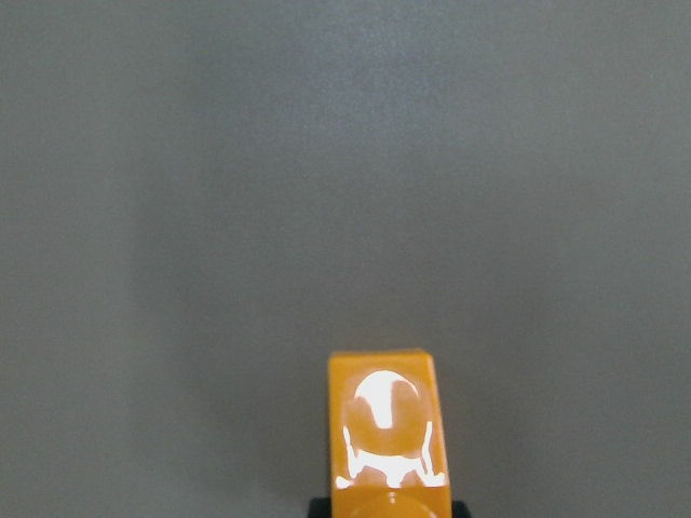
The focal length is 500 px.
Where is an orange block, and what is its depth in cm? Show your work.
Pixel: (390, 472)
Opposite edges: (331, 435), (443, 433)
Span in the image = √((443 - 331)² + (435 - 433)²) = 112 px
Real span ≈ 3.1 cm
Depth = focal length · real span / span in the image = 500 · 3.1 / 112 = 13.8 cm
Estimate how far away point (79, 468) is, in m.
0.167
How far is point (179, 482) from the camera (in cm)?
16.7
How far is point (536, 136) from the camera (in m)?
0.176
